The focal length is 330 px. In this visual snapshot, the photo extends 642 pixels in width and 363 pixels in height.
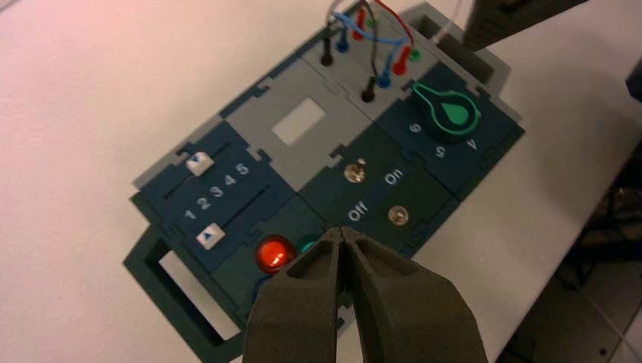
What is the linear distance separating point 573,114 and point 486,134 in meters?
0.20

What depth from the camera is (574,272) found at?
569 millimetres

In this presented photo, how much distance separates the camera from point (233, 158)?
294 mm

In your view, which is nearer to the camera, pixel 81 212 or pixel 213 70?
pixel 81 212

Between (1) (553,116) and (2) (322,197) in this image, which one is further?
(1) (553,116)

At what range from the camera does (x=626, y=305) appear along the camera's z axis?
45.5 cm

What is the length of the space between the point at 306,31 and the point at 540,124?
0.32 m

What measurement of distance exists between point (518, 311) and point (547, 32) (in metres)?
0.36

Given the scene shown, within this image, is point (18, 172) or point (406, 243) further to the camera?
point (18, 172)

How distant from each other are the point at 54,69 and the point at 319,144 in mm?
370

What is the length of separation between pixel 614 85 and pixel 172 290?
1.844ft

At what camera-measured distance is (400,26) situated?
33.5 centimetres

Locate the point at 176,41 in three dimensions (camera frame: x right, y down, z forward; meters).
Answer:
(-0.186, -0.184, 0.424)

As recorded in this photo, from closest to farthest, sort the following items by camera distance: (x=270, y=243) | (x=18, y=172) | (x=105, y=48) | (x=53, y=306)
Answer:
1. (x=270, y=243)
2. (x=53, y=306)
3. (x=18, y=172)
4. (x=105, y=48)

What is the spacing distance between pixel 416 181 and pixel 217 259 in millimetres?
183

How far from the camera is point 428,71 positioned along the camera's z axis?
0.32 metres

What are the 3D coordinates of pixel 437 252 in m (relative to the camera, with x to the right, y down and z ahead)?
(0.129, 0.077, 0.358)

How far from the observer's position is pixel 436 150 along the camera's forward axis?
11.78 inches

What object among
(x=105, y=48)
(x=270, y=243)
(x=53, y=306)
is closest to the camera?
(x=270, y=243)

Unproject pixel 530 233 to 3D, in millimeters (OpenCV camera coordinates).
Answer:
(238, 58, 367)

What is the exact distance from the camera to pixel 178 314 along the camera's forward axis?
0.847ft

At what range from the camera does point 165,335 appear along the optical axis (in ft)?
1.09

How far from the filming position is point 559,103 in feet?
1.34
